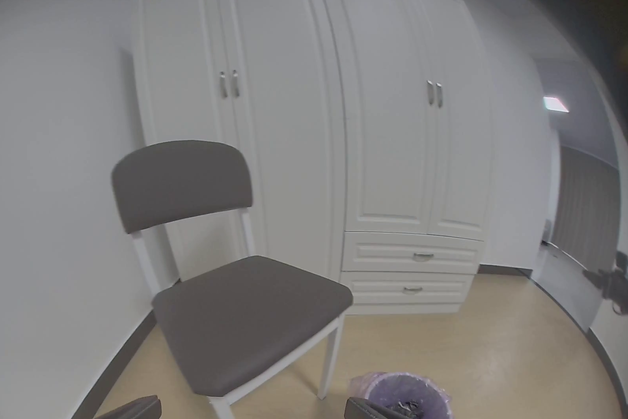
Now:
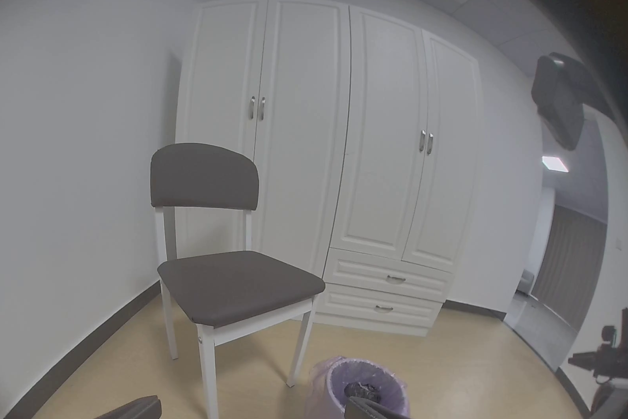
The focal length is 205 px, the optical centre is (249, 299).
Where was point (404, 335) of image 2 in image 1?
[436, 313]
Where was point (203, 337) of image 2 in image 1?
[213, 401]
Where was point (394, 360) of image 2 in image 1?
[429, 347]
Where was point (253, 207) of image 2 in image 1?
[249, 204]
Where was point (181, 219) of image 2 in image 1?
[172, 228]
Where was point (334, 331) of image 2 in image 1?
[361, 321]
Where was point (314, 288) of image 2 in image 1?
[340, 303]
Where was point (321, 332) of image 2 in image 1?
[347, 325]
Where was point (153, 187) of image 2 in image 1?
[122, 210]
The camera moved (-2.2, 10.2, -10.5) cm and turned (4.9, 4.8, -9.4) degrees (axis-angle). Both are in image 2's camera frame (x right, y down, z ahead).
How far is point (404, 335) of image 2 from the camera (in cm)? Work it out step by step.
Match in image 1: (436, 313)
Lens distortion: too large to triangulate
Depth by eye ≈ 107.1 cm
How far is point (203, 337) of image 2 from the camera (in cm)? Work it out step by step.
Match in image 1: (213, 401)
Lens distortion: too large to triangulate
Depth by eye ≈ 39.0 cm
